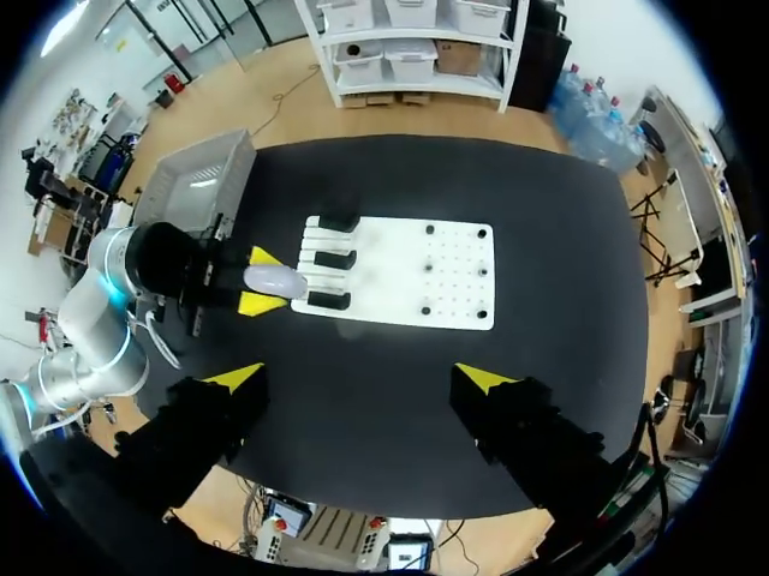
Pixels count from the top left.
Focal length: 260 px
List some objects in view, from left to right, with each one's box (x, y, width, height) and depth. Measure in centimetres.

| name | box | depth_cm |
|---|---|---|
| gray plastic crate | [133, 130, 123, 106] | 50.1 |
| white pegboard | [292, 216, 203, 114] | 35.4 |

